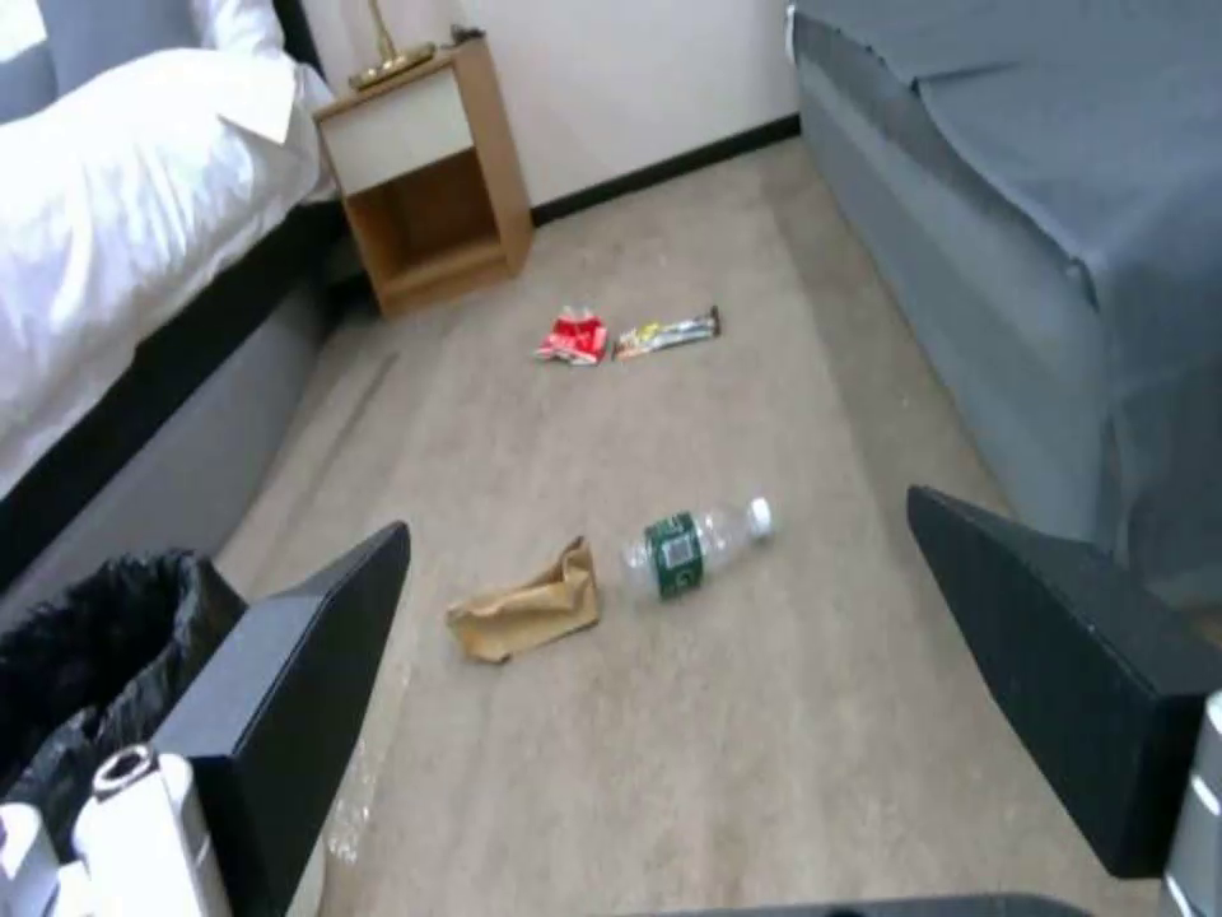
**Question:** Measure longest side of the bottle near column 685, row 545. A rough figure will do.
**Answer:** approx. 18 cm

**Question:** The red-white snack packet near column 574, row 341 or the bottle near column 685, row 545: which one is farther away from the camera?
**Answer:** the red-white snack packet

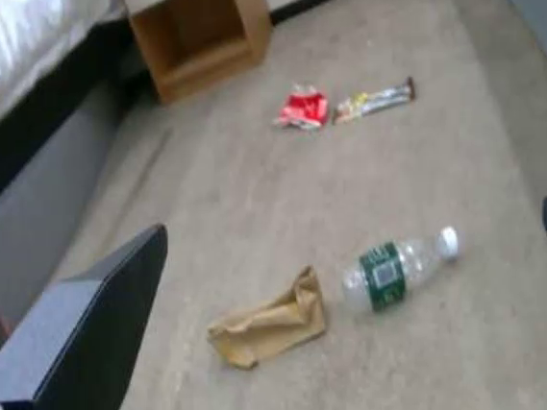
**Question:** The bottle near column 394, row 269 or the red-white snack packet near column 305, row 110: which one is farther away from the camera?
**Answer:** the red-white snack packet

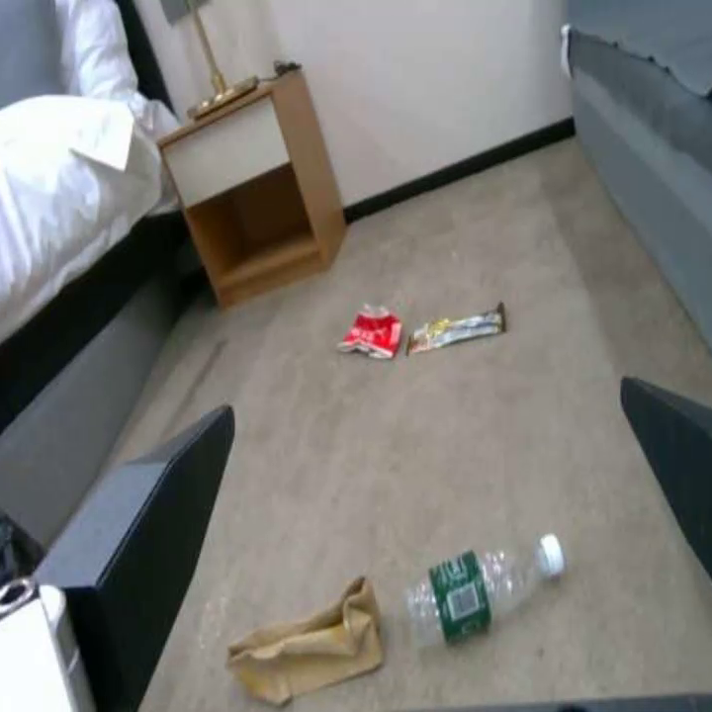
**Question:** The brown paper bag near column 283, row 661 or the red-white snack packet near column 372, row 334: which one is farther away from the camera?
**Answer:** the red-white snack packet

